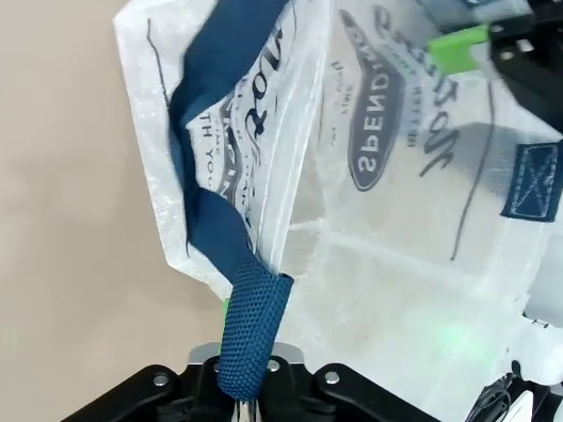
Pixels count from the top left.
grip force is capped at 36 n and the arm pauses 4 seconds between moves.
I want to know how far the navy strap seen at (x=238, y=321) is from the camera.
109 millimeters.
Distance between the navy strap seen at (x=238, y=321) and the surface at (x=116, y=68) please
It comes to 300 millimeters.
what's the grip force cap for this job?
36 n
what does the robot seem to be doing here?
handling a plastic bag
Next: the surface at (x=116, y=68) or the surface at (x=524, y=88), which is closer to the camera?
The surface at (x=524, y=88) sits closer.
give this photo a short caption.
a black gripper holds a blue strap by a translucent printed bag.
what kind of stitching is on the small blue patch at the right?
a box with an x in it
Along the viewing direction, how far away is the surface at (x=124, y=49)?
311 millimeters, roughly.
